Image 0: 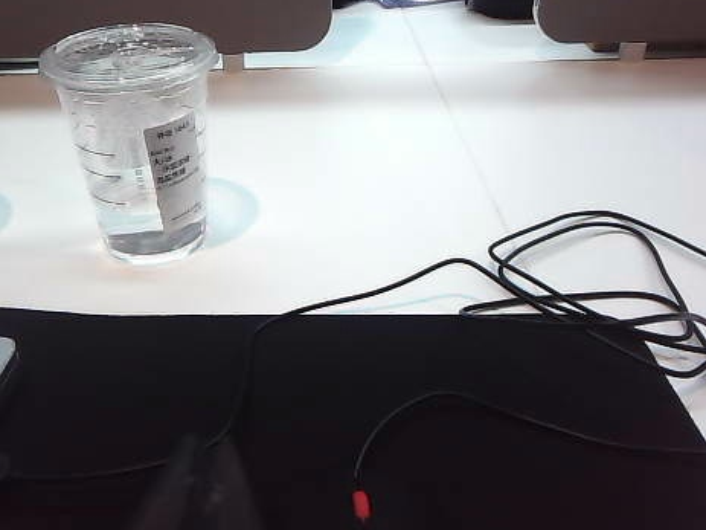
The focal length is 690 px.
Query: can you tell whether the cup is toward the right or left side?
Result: Left
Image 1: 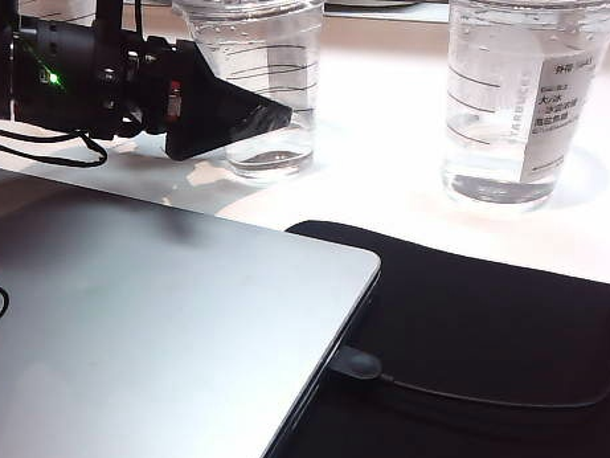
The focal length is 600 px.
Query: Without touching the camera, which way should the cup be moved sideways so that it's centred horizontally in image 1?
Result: Left
